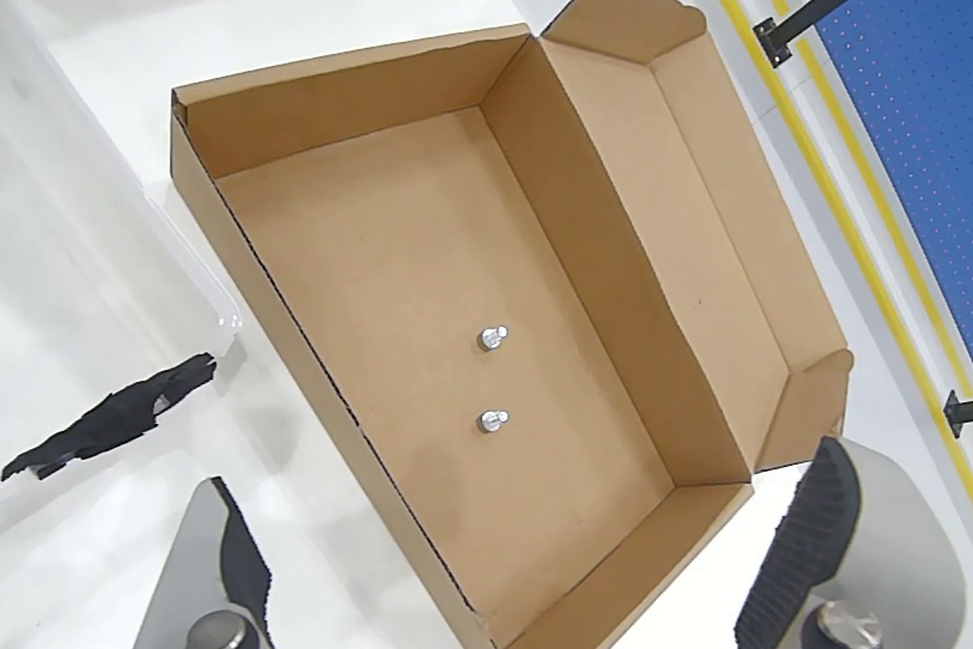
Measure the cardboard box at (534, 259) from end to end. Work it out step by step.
Real size ≈ 33.4 cm
Edge pixels: (404, 43), (705, 541)
Apparent size = √((705 − 404)² + (541 − 43)²) = 582 px
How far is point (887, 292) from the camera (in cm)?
191.9
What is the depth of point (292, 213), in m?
0.314
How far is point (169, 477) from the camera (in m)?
0.272
